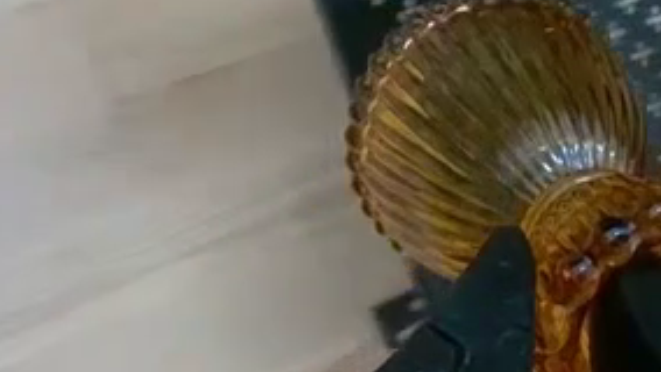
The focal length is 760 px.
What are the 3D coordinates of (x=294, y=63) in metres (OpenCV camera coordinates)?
(-0.013, -0.051, 0.319)

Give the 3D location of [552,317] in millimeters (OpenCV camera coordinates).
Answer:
(28, 17, 92)

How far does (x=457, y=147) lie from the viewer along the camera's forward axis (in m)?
0.131

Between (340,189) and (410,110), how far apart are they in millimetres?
194

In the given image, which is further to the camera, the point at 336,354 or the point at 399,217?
the point at 336,354

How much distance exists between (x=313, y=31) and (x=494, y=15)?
0.617 ft

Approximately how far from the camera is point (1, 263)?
31.5 cm

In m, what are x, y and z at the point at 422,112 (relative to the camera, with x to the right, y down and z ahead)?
(0.017, -0.013, 0.137)

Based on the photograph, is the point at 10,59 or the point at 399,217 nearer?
the point at 399,217

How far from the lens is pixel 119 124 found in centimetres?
31.2

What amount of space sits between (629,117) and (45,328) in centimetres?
26.2

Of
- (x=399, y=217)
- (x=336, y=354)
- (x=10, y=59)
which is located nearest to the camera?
(x=399, y=217)

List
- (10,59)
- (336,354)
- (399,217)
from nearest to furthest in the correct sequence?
(399,217), (10,59), (336,354)

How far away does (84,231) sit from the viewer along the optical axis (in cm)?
31.8

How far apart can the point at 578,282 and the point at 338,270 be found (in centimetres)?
25.4

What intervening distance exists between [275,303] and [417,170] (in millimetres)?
210

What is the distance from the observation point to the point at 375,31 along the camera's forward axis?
189mm

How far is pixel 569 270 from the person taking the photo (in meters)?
0.090

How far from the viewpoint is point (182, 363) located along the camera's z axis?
0.335 metres

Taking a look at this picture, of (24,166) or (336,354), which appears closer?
(24,166)

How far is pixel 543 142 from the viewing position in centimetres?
12.2

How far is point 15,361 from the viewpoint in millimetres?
323
